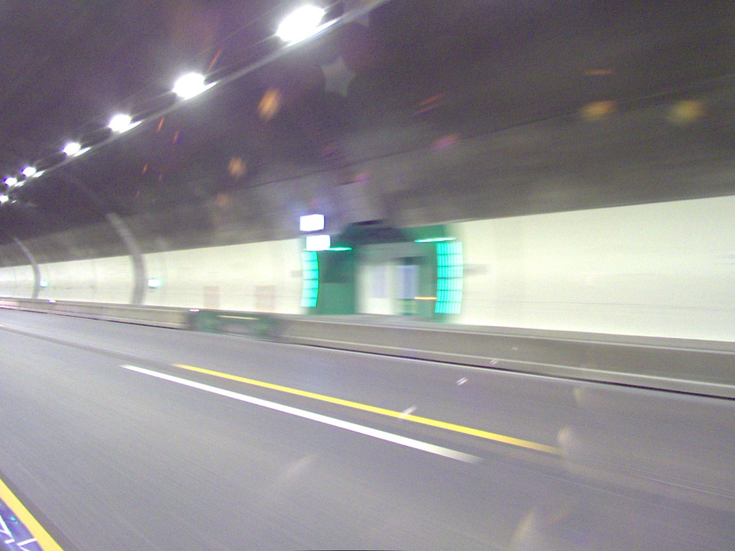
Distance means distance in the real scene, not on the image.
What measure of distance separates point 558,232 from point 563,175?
4.64 feet

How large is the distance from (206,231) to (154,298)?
7514 mm

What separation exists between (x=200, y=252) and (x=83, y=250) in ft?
45.3

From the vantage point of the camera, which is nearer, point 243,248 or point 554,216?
point 554,216

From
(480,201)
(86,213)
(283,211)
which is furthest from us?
(86,213)

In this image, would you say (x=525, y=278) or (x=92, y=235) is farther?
(x=92, y=235)

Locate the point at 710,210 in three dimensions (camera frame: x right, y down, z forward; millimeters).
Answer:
(7201, -1327, 9851)

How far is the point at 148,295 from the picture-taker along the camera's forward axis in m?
26.2

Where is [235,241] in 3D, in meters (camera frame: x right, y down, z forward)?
(-5.86, -1.46, 20.17)

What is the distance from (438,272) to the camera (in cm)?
1423

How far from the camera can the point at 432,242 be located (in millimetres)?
14136

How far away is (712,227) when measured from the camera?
32.6 feet

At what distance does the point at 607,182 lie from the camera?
35.4ft

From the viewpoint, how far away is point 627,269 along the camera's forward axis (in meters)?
11.0

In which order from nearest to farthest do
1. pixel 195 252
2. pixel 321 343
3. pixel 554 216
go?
pixel 321 343 < pixel 554 216 < pixel 195 252

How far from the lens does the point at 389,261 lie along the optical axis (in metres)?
16.9

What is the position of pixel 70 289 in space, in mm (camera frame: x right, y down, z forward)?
(-22686, 1050, 34266)

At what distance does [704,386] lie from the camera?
5596 mm

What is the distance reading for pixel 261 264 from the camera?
19616 mm

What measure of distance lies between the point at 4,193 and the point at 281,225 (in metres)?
22.4

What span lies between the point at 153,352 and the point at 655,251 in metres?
11.9

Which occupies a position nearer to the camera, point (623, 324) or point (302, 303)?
point (623, 324)

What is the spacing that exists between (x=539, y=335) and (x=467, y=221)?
142 inches
